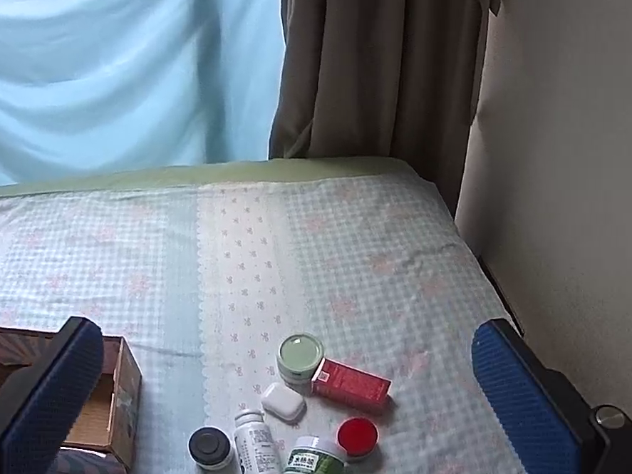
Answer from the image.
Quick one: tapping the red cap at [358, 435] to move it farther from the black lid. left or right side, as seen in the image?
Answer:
Left.
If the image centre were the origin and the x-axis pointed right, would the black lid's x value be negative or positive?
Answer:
Negative.
